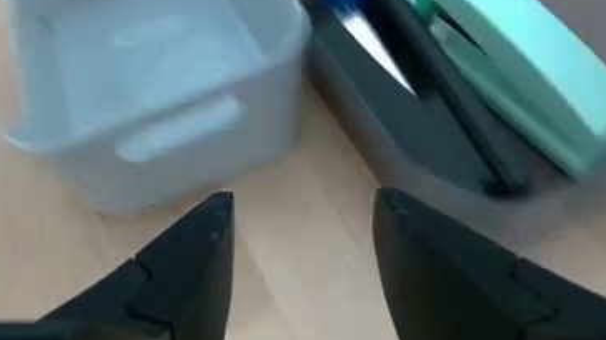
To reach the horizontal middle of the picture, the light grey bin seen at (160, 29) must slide right.
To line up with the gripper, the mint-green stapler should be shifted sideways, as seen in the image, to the left.
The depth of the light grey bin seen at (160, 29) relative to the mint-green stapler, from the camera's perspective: farther.
